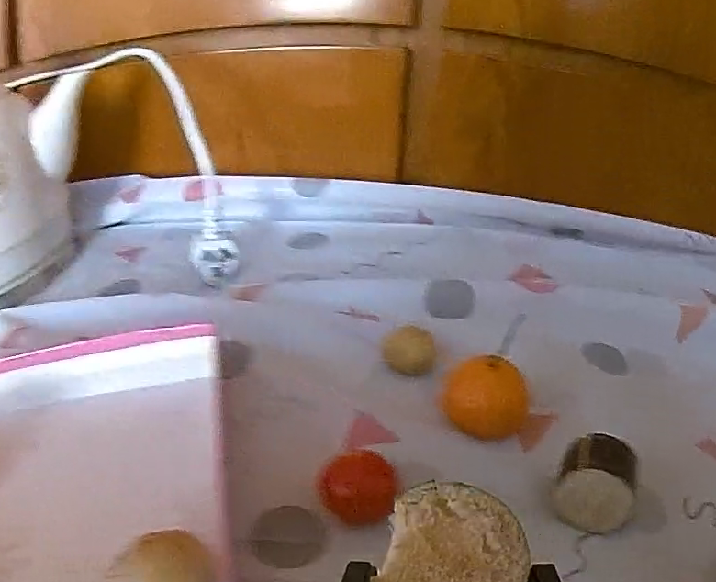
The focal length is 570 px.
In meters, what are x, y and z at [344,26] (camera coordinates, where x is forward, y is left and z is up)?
(0.425, 0.018, 0.218)

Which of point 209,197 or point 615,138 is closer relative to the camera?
point 209,197

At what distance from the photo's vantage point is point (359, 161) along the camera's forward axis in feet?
1.55

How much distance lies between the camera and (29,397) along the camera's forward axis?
260mm

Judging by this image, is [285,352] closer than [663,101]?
Yes

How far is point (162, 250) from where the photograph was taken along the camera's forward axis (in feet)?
1.37

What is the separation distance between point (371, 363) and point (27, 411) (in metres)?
0.19

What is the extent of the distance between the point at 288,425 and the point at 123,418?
83 mm

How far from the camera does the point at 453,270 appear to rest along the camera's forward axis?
0.39 metres

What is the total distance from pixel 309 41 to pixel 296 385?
29.7cm

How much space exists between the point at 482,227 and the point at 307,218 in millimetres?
141

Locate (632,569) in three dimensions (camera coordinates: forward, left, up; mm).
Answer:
(185, -109, -108)

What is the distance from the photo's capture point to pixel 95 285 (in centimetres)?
37.9

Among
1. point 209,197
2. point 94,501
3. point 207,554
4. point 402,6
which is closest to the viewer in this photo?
point 207,554

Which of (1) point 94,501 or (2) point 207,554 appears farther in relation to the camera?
(1) point 94,501

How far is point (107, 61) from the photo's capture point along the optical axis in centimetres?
42.6

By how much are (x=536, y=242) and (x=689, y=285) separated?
13.0cm

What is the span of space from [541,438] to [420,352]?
0.243 feet

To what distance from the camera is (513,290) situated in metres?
0.33

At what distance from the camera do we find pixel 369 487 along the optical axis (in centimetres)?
20.0

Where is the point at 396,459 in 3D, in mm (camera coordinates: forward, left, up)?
(235, -16, -72)

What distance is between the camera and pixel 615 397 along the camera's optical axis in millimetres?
281

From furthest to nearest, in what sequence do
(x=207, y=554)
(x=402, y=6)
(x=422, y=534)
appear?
(x=402, y=6) > (x=207, y=554) > (x=422, y=534)
